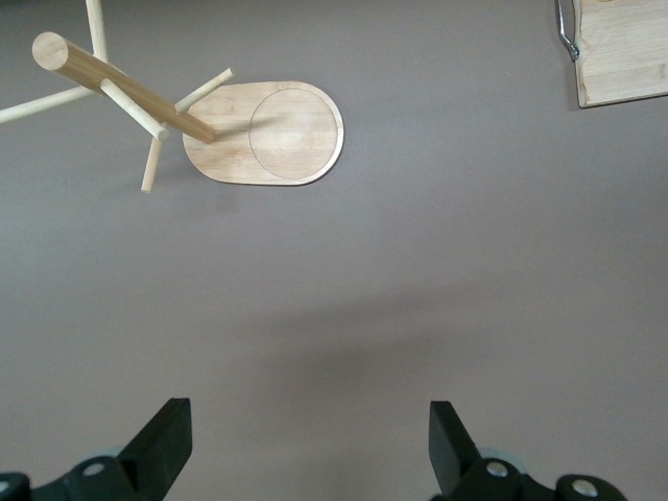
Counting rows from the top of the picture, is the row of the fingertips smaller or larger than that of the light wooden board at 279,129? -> The row number is larger for the fingertips.
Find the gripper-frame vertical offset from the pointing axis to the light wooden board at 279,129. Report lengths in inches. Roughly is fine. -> You'd move 8 inches up.
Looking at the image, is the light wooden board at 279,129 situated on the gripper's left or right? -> Left!
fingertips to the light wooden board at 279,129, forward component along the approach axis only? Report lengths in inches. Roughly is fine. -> Close to 16 inches.
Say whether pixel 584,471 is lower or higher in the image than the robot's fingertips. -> Pixel 584,471 is lower in the image.
